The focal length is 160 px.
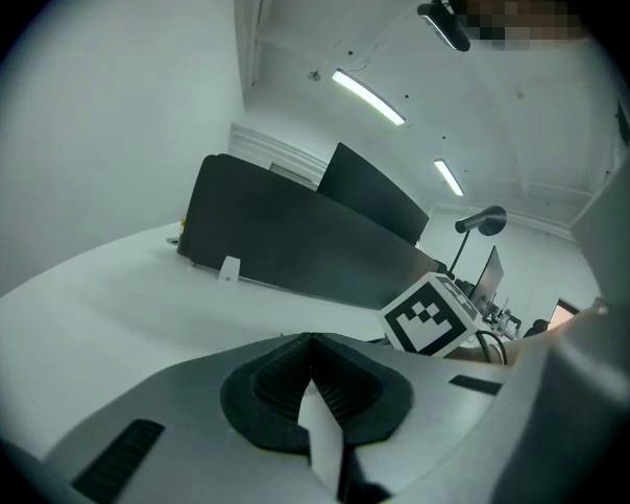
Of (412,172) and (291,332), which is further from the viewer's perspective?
(412,172)

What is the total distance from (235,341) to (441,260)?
15.373 feet

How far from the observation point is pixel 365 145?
3066 millimetres

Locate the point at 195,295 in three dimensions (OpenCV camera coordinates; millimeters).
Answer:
(-209, 76, 229)

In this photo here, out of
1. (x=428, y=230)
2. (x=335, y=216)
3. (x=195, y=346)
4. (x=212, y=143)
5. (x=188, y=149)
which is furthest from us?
(x=428, y=230)

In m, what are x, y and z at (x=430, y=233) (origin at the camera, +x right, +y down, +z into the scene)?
(3.211, -0.533, 3.832)

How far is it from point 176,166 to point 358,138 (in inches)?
133.40

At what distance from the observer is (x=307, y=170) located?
3090 millimetres

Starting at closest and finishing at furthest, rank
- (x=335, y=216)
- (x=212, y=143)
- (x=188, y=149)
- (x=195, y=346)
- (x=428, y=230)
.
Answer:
(x=195, y=346)
(x=335, y=216)
(x=188, y=149)
(x=212, y=143)
(x=428, y=230)

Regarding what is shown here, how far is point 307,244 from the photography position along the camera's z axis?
0.360 meters

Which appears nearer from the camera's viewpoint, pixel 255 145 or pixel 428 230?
pixel 255 145

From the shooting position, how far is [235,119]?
2.114 metres

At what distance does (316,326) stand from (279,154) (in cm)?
335.3

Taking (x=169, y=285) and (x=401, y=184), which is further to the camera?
(x=401, y=184)

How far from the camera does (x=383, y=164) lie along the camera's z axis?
328.9cm

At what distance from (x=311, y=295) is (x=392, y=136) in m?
3.824

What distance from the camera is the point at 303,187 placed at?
0.316 meters

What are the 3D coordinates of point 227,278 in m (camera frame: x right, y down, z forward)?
(-0.190, 0.057, 0.314)

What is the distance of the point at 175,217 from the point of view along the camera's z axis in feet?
4.978

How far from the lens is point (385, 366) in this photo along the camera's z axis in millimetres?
55

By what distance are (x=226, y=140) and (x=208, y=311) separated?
126.54 inches

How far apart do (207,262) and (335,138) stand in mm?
3595

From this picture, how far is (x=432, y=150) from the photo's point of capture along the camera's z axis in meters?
2.553
